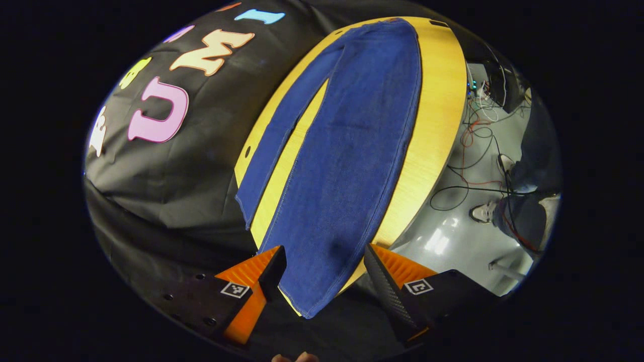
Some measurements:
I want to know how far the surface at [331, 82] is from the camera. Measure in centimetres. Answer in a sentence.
Measured from the camera, the surface at [331, 82] is 28.7 centimetres away.
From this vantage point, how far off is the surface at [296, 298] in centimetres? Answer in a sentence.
The camera depth at the surface at [296, 298] is 19.1 centimetres.
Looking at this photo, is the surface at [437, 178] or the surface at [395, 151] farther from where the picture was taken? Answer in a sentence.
Of the surface at [437, 178] and the surface at [395, 151], the more distant from the viewpoint is the surface at [395, 151].
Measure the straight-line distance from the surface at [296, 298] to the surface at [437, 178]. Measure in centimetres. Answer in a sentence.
Going straight from the surface at [296, 298] to the surface at [437, 178] covers 26.8 centimetres.
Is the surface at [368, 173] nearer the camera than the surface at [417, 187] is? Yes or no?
no
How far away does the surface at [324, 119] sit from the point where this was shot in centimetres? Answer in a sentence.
The image puts the surface at [324, 119] at a depth of 27.0 centimetres.
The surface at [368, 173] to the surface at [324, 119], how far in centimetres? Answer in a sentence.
The distance from the surface at [368, 173] to the surface at [324, 119] is 15.8 centimetres.
